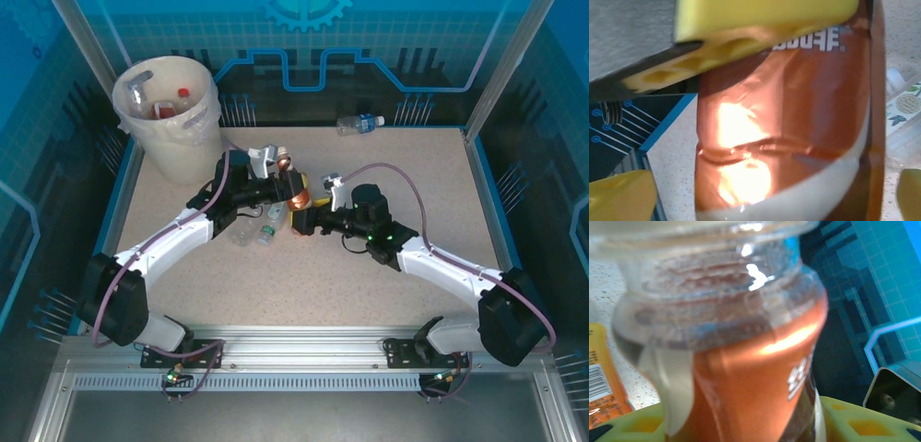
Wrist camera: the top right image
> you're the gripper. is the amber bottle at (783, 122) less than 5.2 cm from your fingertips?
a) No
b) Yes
b
